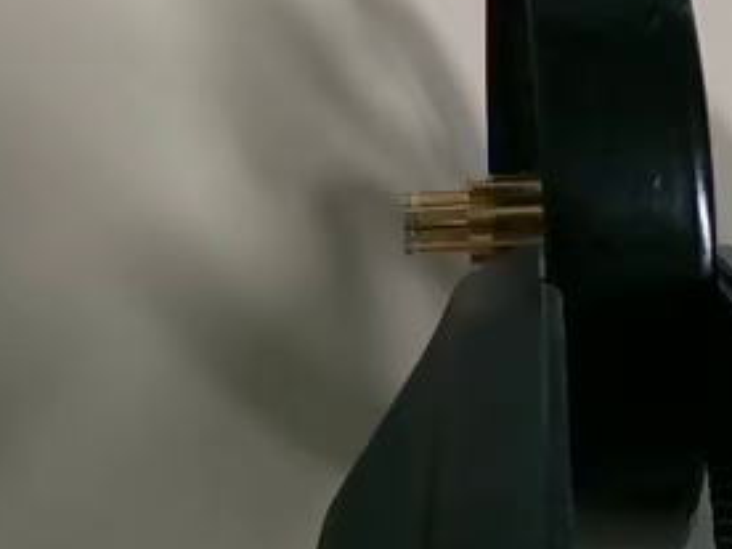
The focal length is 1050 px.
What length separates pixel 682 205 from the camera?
83mm

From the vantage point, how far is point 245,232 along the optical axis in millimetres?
146

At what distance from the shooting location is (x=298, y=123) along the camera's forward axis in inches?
6.43

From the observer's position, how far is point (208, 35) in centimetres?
15.5

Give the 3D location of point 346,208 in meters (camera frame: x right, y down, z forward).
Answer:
(-0.003, -0.010, 0.164)

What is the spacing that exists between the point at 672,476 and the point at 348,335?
7.0 centimetres

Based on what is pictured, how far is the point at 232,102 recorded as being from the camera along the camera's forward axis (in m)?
0.15

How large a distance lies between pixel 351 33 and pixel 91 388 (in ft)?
0.29

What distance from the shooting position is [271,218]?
15.0 cm

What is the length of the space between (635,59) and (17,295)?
7.0cm

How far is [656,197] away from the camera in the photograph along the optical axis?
0.08m

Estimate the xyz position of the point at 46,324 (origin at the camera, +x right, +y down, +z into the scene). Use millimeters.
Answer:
(-34, 5, 118)

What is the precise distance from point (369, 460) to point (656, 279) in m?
0.03

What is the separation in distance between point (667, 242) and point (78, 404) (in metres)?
0.07

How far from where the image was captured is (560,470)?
0.07 m

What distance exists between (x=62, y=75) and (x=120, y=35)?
13 mm

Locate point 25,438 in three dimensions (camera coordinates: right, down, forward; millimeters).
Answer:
(-33, 16, 112)

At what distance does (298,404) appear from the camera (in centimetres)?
14.0
